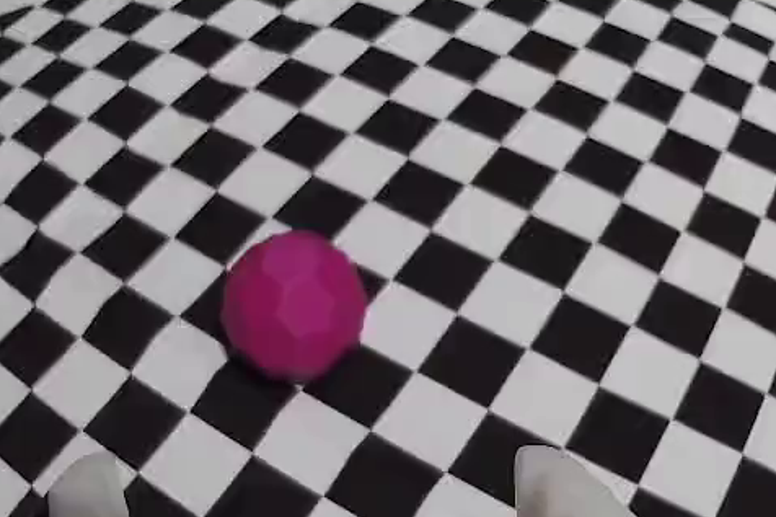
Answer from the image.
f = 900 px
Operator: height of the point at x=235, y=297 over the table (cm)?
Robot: 2.6 cm.
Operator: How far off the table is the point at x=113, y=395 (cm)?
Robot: 0.0 cm.
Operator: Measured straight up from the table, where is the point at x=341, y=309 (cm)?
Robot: 2.6 cm.
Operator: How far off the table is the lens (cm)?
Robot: 18.7 cm.
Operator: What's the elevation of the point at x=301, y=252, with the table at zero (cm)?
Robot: 3.1 cm.
